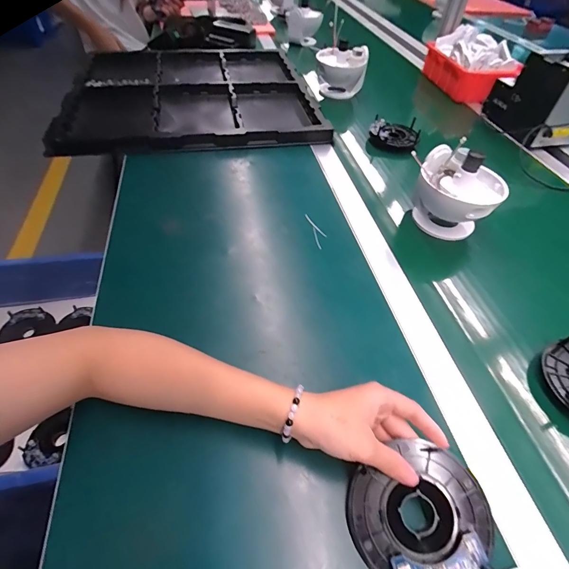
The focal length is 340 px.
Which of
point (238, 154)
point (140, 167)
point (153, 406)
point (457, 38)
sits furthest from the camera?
point (457, 38)

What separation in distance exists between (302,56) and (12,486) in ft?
4.194

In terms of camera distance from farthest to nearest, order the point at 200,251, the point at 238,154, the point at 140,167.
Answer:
the point at 238,154
the point at 140,167
the point at 200,251

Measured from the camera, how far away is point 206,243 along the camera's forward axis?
1.573ft

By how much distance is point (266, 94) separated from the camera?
803 mm

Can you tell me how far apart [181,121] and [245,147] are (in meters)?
0.159

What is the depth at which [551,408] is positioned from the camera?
0.348 meters

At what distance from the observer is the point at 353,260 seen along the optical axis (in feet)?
1.518

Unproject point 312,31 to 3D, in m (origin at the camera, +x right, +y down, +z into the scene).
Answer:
(0.088, -0.788, 1.050)

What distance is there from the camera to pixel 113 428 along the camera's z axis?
301 mm

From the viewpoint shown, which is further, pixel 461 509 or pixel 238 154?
pixel 238 154

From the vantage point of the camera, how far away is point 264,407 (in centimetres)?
27.2

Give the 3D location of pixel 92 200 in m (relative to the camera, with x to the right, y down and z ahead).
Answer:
(-0.506, -0.221, 0.890)

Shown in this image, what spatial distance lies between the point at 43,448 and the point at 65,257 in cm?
34.4

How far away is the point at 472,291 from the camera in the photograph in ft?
3.485

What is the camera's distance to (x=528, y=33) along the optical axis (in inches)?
53.43

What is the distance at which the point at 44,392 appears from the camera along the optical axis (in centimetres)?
26.8

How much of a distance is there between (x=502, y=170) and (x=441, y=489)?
2.569 feet

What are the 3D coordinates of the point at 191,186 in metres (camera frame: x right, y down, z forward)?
(-0.147, -0.155, 0.533)

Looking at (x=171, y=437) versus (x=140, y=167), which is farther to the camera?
(x=140, y=167)

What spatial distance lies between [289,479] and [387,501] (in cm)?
8.1

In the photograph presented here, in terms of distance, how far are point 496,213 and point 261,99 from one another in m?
0.678
